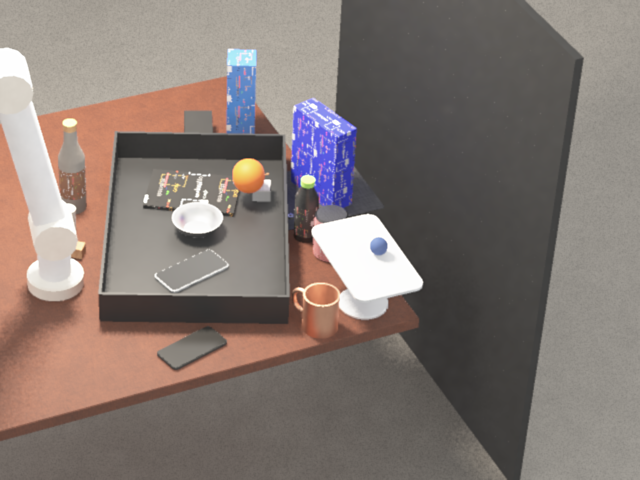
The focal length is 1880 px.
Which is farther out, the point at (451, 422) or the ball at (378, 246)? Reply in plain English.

That would be the point at (451, 422).

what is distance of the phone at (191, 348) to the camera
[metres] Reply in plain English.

About 3.90 m from the camera.

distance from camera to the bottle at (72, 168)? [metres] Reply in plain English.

4.18 m or so.

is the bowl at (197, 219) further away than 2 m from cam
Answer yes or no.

Yes.

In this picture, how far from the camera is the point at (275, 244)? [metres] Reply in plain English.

Looks like 4.20 m.

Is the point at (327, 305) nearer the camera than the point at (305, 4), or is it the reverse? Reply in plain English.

The point at (327, 305) sits closer.

